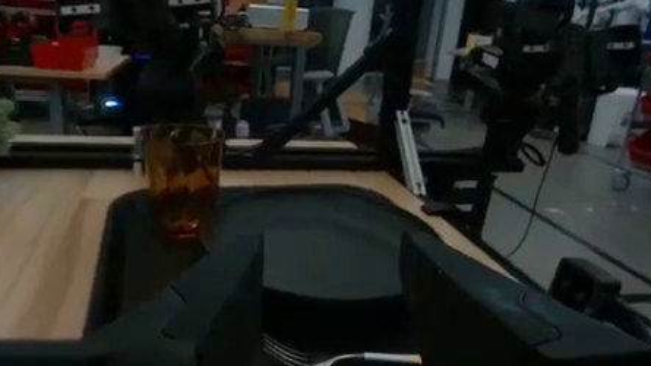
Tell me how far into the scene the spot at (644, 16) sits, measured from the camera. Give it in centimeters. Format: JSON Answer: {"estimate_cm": 336.8}
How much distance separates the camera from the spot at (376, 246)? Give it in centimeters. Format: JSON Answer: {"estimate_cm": 47.4}
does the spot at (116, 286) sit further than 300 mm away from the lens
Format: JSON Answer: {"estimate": true}
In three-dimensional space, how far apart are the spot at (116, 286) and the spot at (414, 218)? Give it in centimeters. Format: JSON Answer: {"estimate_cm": 32.2}
